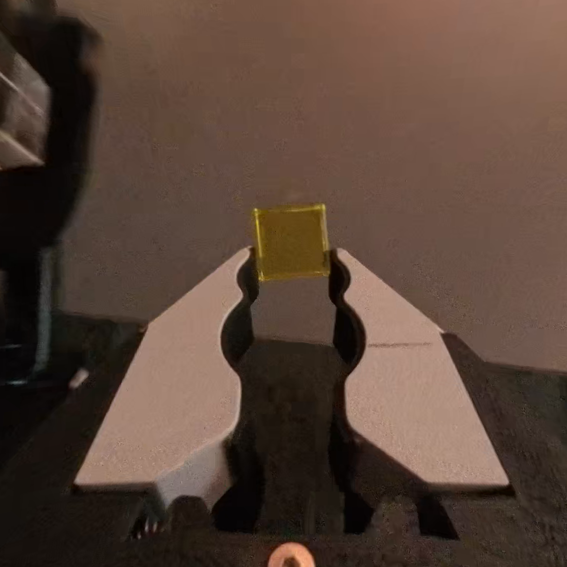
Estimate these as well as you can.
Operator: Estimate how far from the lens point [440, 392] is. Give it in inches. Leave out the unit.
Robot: 3
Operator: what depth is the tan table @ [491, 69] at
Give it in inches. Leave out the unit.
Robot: 11
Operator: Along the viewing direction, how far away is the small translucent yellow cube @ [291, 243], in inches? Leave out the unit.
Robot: 5
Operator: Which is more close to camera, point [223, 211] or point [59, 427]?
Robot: point [59, 427]
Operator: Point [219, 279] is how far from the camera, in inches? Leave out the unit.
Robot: 5
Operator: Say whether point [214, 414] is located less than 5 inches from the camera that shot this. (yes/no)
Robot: yes
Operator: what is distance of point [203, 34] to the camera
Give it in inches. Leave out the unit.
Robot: 11
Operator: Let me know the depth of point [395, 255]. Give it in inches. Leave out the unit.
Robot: 10
